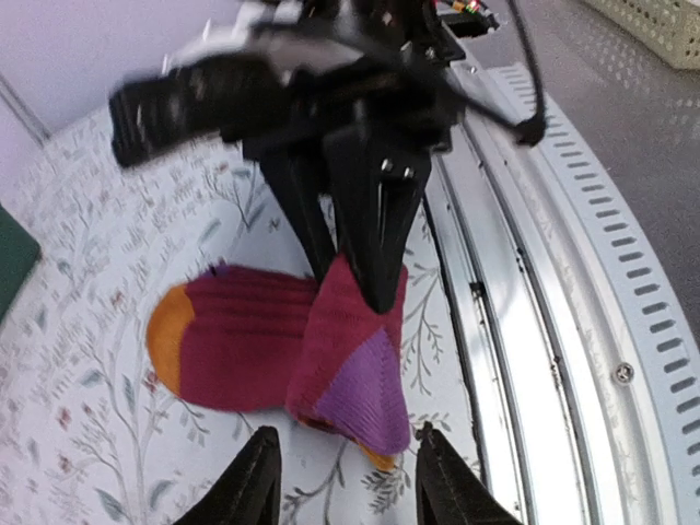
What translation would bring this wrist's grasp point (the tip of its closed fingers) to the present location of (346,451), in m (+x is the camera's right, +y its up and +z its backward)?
(-0.001, -0.039, -0.065)

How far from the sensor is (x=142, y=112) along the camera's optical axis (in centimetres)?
7.8

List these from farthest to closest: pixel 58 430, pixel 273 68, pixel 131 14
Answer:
1. pixel 131 14
2. pixel 58 430
3. pixel 273 68

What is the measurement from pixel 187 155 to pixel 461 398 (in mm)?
323

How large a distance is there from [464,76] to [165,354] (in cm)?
32.3

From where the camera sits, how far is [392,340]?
6.20 inches

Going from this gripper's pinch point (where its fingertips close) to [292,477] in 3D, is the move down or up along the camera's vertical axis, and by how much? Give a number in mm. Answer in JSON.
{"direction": "down", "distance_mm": 53}

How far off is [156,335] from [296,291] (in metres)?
0.095

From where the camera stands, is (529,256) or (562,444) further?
(529,256)

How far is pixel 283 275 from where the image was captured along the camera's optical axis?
0.697ft

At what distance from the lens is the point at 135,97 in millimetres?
78

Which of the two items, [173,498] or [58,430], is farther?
[58,430]

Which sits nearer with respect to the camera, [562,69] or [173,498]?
[173,498]

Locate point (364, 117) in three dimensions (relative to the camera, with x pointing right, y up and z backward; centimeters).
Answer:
(0.7, 5.2, -13.3)

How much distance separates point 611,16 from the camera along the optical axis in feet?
1.036

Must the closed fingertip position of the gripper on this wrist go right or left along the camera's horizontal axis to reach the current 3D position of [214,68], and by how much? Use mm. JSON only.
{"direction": "left", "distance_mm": 34}

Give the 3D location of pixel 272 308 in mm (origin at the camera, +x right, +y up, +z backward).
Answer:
(-40, -28, -199)

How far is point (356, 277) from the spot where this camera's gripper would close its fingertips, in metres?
0.076

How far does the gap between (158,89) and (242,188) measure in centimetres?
21.2

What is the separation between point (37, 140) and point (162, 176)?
0.597 meters

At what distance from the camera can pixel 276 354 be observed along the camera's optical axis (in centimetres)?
18.7

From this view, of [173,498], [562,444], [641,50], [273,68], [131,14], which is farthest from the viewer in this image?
[131,14]

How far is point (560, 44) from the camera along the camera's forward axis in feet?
0.994

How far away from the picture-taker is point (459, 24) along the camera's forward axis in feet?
1.193

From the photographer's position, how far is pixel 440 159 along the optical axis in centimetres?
24.8

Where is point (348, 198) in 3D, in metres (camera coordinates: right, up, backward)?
(0.001, 0.023, -0.143)

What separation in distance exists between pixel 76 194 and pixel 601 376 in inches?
21.20
